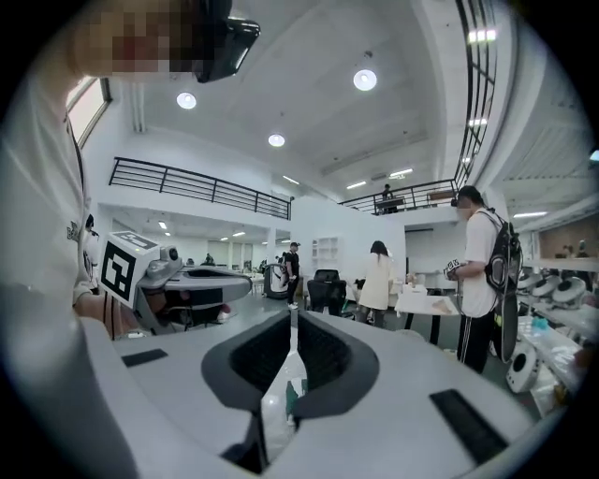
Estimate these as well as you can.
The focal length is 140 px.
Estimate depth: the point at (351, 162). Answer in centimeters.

582.8 cm

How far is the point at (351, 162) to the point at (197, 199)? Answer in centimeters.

636.8 cm

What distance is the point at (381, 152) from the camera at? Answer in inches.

190.1 in

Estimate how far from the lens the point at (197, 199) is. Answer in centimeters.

340.7 cm

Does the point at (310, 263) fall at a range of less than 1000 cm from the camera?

yes

